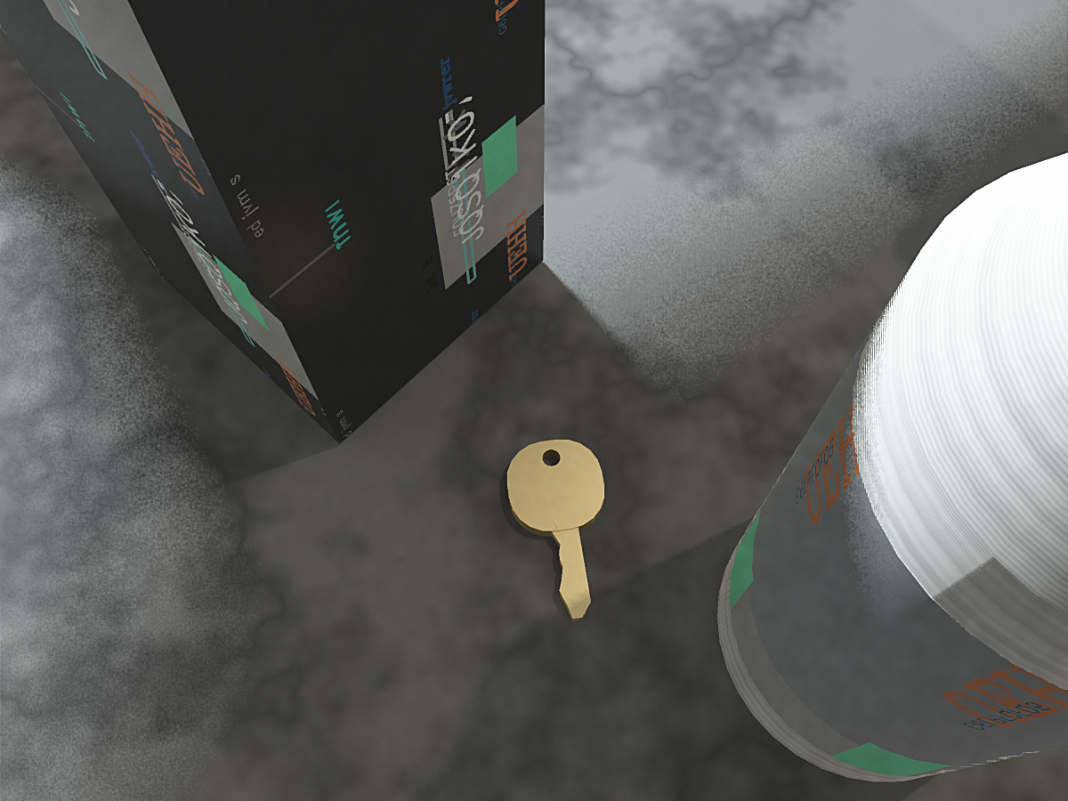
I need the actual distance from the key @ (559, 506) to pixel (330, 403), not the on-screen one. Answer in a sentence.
I'd say 0.054 m.
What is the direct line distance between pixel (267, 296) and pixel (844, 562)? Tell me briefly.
About 0.101 m, straight-line.
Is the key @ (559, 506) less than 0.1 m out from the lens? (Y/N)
N
